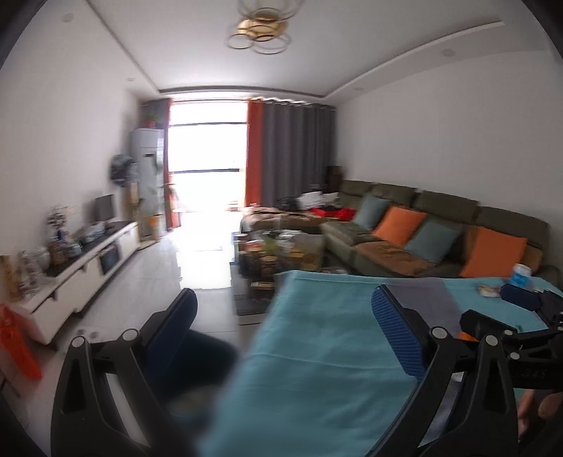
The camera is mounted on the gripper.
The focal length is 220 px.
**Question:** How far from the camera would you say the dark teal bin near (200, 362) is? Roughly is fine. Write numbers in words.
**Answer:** thirty-seven centimetres

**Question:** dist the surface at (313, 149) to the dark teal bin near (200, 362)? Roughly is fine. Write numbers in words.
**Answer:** three hundred ninety-two centimetres

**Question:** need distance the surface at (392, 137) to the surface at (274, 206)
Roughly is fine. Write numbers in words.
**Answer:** two hundred twenty-nine centimetres

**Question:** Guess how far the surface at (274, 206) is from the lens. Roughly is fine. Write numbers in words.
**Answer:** three hundred eighty-three centimetres

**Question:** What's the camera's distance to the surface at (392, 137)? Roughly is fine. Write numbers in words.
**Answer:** two hundred forty centimetres

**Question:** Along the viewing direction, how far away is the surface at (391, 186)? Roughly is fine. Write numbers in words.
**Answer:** two hundred twenty-eight centimetres

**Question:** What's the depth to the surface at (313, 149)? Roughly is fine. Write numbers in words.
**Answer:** three hundred eighty-one centimetres

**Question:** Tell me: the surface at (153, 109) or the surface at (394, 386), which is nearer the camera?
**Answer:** the surface at (394, 386)

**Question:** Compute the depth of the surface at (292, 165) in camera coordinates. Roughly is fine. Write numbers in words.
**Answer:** three hundred seventy-eight centimetres

